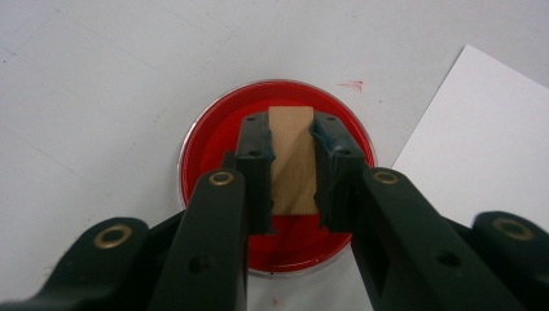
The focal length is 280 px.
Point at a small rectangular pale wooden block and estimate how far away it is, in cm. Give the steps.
Location: (293, 158)
Endpoints: (291, 107), (295, 214)
Apparent size = √((295 - 291)² + (214 - 107)²) = 107 px
Physical size ≈ 3.8 cm
Depth = focal length × physical size / apparent size = 280 × 3.8 / 107 = 9.9 cm
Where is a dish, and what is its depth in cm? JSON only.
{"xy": [214, 136], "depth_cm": 11.4}
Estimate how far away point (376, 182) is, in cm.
7.5
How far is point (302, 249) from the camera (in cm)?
10.3
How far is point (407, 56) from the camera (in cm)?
13.9
